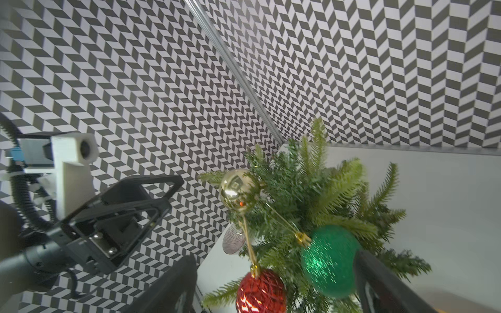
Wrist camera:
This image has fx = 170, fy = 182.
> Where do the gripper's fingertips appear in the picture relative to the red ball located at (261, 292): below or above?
above
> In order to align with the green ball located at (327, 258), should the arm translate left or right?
right
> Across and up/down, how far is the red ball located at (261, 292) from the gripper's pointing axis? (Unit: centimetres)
0.1 left; 11.6 down
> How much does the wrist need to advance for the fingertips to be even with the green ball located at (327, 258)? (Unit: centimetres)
4.0
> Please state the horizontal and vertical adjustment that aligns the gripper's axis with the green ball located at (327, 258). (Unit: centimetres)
5.5 right; 5.1 down
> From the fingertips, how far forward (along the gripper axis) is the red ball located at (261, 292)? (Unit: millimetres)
48
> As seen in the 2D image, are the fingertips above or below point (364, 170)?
below
